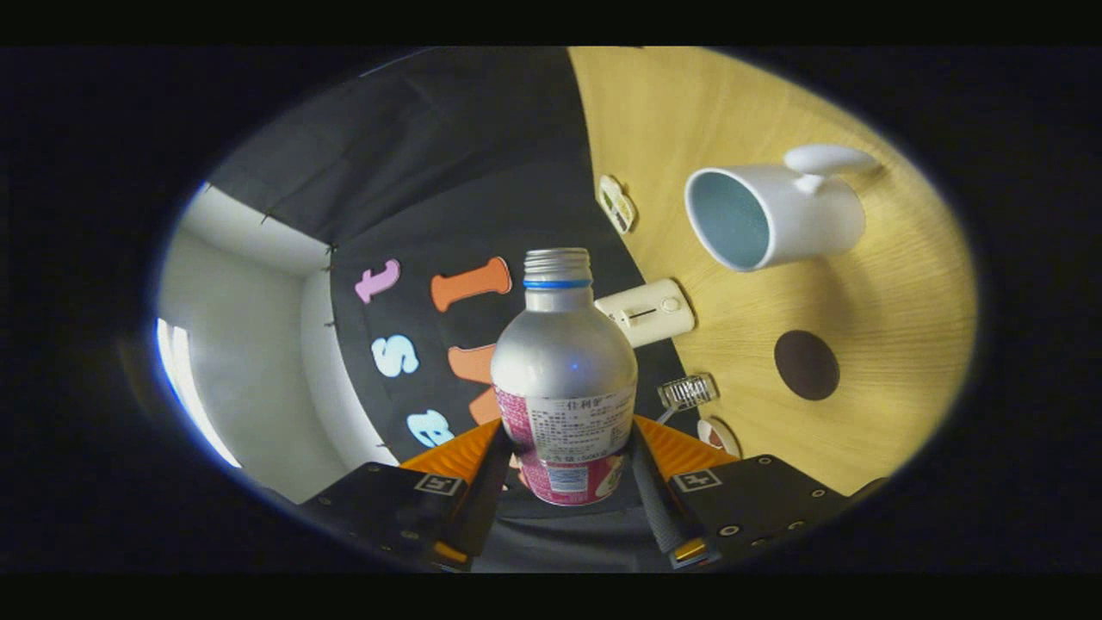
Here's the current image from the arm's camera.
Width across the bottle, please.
Roughly 5.6 centimeters.
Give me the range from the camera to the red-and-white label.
Roughly 9.9 centimeters.
